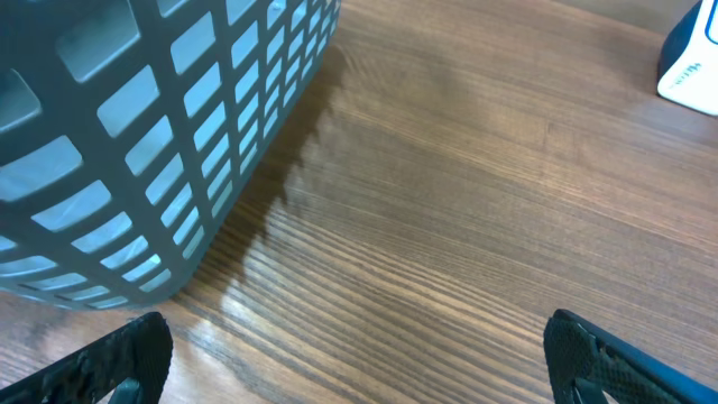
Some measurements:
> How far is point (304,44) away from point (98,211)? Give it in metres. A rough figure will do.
0.20 m
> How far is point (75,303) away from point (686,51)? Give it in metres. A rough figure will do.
0.60 m
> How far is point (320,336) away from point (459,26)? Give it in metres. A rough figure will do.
0.43 m
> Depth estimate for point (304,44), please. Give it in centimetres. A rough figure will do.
28 cm
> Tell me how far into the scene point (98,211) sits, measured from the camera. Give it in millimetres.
127 mm
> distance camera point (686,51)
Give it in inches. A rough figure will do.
16 in
